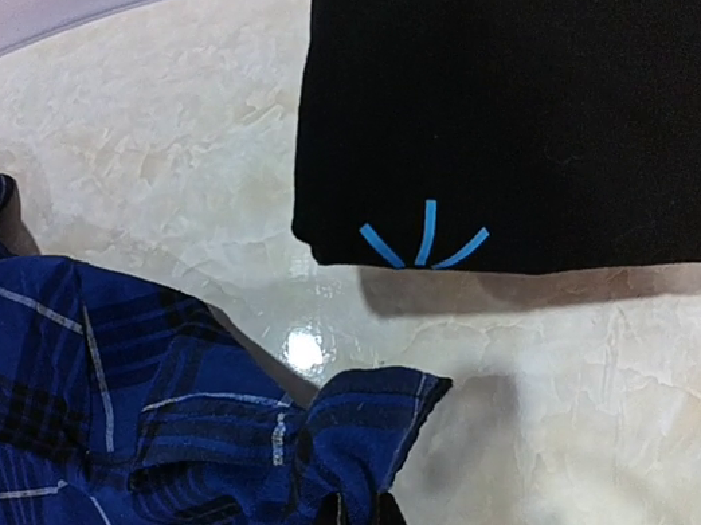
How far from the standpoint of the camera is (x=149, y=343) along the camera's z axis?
0.197 meters

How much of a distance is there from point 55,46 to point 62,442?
28.6 centimetres

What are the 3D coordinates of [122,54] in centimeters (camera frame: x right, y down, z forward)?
(-15.5, -14.3, 26.5)

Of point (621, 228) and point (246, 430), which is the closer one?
point (621, 228)

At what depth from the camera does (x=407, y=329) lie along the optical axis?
0.207 metres

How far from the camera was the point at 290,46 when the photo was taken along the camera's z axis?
0.254 meters

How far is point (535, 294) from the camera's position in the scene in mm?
207

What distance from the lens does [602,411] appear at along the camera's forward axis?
0.190 metres

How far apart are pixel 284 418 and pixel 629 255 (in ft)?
0.476

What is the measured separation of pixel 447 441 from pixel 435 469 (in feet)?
0.046

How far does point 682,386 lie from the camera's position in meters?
0.189

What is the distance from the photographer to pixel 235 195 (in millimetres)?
230

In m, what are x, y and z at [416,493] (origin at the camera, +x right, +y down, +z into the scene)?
(0.030, 0.104, 0.187)

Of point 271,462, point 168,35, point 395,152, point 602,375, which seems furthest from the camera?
point 168,35

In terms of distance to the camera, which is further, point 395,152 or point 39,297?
point 39,297

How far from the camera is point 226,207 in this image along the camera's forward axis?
0.750 ft

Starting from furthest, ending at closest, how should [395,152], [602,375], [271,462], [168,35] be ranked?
[168,35], [602,375], [271,462], [395,152]

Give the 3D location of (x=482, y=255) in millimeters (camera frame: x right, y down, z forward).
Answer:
(40, -2, 135)

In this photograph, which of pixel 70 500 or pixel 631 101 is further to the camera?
pixel 70 500

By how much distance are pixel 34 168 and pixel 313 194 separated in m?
0.237

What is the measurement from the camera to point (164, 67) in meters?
0.258

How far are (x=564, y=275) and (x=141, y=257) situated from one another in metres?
0.216

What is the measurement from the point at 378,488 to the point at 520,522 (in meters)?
0.138
